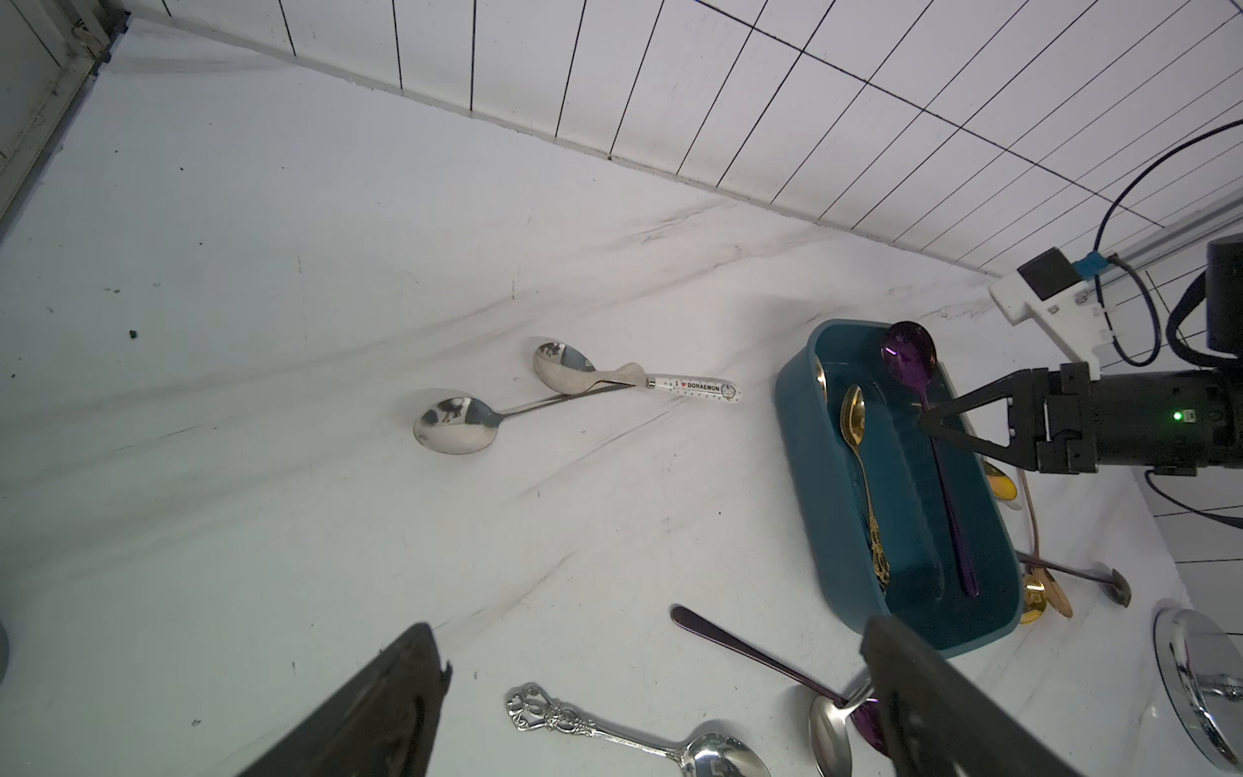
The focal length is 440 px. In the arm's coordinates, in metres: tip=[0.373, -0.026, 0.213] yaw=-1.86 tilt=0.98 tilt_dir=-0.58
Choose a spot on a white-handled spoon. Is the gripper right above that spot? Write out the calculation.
White-handled spoon: pixel (691, 390)
Where the gripper would land: (513, 623)
Offset right in the picture ≈ 0.122 m
Offset up in the picture ≈ 0.161 m
Picture right, in the arm's axes = (cos(yaw), sin(yaw)) = (cos(-1.86), sin(-1.86)) = (-0.285, -0.958)
Picture up, in the arm's axes = (-sin(yaw), cos(yaw)) = (0.958, -0.285)
Move = offset right × picture right + offset up × picture up = 0.122 × (-0.285, -0.958) + 0.161 × (0.958, -0.285) = (0.119, -0.163) m
New position = tip + move = (0.373, -0.026) + (0.119, -0.163) = (0.492, -0.189) m
Distance to move = √(0.119² + (-0.163)²) = 0.202 m
Lined up (within 0.02 m)? 0.202 ≥ 0.02, so no
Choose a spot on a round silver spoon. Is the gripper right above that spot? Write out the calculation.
Round silver spoon: pixel (455, 423)
Where the gripper would land: (513, 623)
Offset right in the picture ≈ -0.049 m
Offset up in the picture ≈ 0.103 m
Picture right, in the arm's axes = (cos(yaw), sin(yaw)) = (cos(-1.86), sin(-1.86)) = (-0.285, -0.958)
Picture up, in the arm's axes = (-sin(yaw), cos(yaw)) = (0.958, -0.285)
Move = offset right × picture right + offset up × picture up = -0.049 × (-0.285, -0.958) + 0.103 × (0.958, -0.285) = (0.113, 0.018) m
New position = tip + move = (0.373, -0.026) + (0.113, 0.018) = (0.486, -0.008) m
Distance to move = √(0.113² + 0.018²) = 0.114 m
Lined up (within 0.02 m)? 0.114 ≥ 0.02, so no
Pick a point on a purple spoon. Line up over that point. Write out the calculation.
Purple spoon: pixel (909, 351)
Where the gripper would land: (513, 623)
Offset right in the picture ≈ 0.289 m
Offset up in the picture ≈ 0.192 m
Picture right, in the arm's axes = (cos(yaw), sin(yaw)) = (cos(-1.86), sin(-1.86)) = (-0.285, -0.958)
Picture up, in the arm's axes = (-sin(yaw), cos(yaw)) = (0.958, -0.285)
Move = offset right × picture right + offset up × picture up = 0.289 × (-0.285, -0.958) + 0.192 × (0.958, -0.285) = (0.102, -0.332) m
New position = tip + move = (0.373, -0.026) + (0.102, -0.332) = (0.475, -0.358) m
Distance to move = √(0.102² + (-0.332)²) = 0.347 m
Lined up to begin with (within 0.02 m)? 0.347 ≥ 0.02, so no
